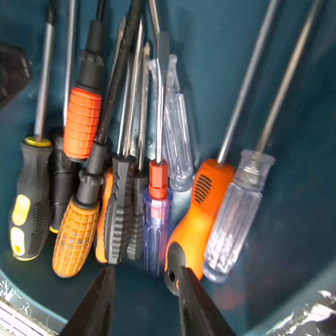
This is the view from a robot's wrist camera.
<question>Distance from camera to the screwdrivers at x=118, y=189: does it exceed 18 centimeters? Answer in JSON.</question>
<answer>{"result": false}</answer>
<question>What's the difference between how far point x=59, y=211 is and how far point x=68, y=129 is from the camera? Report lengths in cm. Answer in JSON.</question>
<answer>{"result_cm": 2.4}</answer>
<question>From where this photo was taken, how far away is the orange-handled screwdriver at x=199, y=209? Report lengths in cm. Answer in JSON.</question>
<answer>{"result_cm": 11.7}</answer>
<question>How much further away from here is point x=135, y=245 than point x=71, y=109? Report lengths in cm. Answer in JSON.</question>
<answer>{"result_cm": 3.4}</answer>
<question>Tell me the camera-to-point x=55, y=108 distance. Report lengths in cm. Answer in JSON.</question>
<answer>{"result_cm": 12.1}</answer>
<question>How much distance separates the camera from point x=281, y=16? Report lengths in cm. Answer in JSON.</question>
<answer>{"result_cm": 9.9}</answer>
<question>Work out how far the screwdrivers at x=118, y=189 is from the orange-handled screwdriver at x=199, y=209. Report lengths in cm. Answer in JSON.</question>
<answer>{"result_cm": 5.3}</answer>
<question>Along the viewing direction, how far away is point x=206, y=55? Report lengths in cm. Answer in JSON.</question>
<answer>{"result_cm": 11.1}</answer>
